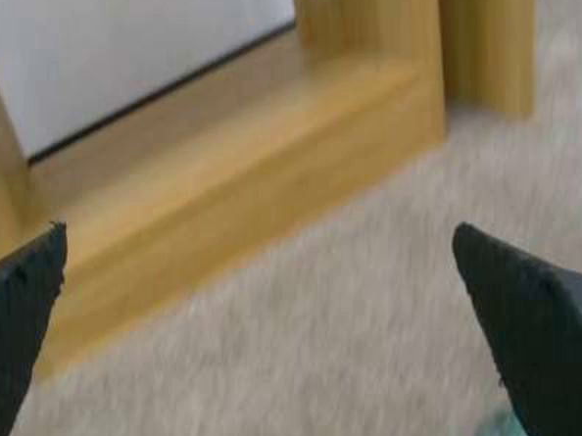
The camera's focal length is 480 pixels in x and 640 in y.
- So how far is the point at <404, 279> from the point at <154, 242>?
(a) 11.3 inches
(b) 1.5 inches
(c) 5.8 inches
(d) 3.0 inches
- (a) 11.3 inches
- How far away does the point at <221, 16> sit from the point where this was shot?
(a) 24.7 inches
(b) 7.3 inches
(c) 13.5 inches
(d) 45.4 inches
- (d) 45.4 inches
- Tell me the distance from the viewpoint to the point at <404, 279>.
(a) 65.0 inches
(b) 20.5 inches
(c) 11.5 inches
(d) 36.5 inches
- (b) 20.5 inches
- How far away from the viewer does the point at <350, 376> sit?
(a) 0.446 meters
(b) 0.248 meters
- (a) 0.446 meters
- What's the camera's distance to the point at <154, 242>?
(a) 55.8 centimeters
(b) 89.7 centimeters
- (a) 55.8 centimeters
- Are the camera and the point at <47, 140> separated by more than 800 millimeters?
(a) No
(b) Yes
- (b) Yes
